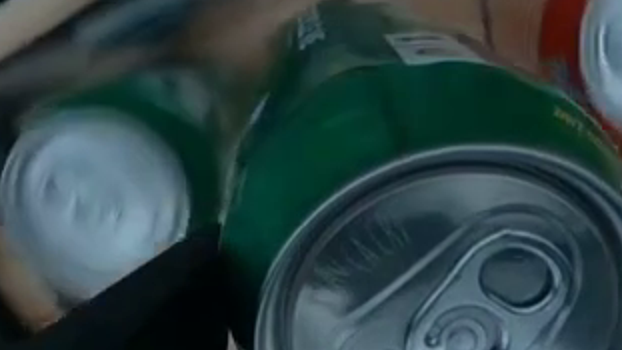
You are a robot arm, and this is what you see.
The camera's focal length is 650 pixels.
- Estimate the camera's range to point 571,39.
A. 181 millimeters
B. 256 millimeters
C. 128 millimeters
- A
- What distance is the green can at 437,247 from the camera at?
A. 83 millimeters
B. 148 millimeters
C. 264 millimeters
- A
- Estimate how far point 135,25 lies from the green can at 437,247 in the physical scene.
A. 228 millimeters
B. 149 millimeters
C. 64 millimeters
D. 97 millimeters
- A
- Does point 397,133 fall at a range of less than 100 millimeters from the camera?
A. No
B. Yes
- B
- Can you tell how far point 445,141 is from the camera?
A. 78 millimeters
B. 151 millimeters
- A
